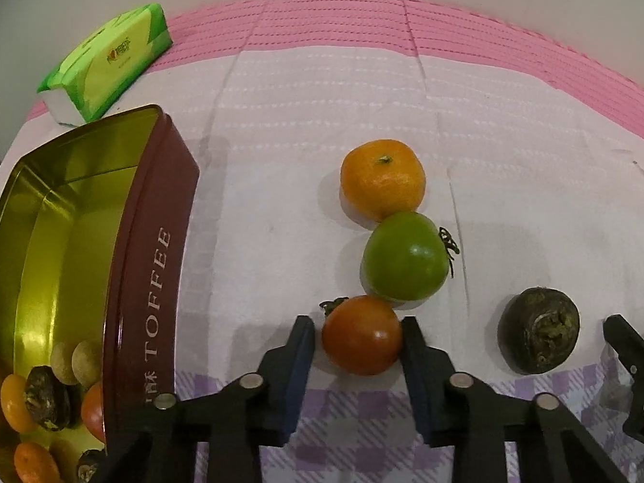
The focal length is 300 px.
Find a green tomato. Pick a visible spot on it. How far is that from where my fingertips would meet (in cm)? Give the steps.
Where the fingertips would meet: pixel (356, 326), depth ≈ 13.1 cm
Green tomato: pixel (405, 261), depth ≈ 11.0 cm
Forward = object depth - fingertip depth = 11.0 - 13.1 = -2.1 cm
Right of the fingertips ≈ 1.9 cm
Down from the fingertips ≈ -3.0 cm
Total distance = sqrt(forward^2 + right^2 + down^2) = sqrt((-2.1)^2 + 1.9^2 + (-3.0)^2) = 4.1 cm
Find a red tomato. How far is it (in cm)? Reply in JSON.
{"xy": [363, 331], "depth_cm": 10.1}
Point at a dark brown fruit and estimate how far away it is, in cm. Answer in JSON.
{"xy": [539, 324], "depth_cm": 11.1}
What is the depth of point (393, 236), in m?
0.11
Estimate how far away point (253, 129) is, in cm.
17.1
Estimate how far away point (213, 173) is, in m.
0.16
